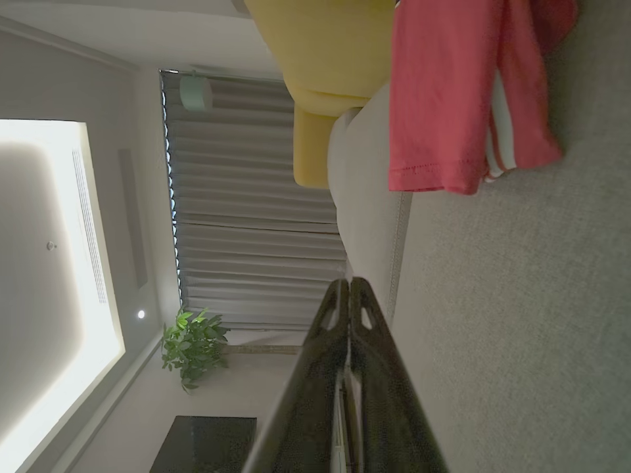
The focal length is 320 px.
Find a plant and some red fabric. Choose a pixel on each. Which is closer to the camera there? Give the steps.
Plant: at (195, 337), depth ≈ 335.5 cm
Red fabric: at (464, 40), depth ≈ 15.5 cm
Comparison: 15.5 < 335.5
Closer: red fabric
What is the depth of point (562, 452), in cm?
13.7
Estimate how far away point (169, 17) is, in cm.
152.6
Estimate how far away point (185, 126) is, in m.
3.38
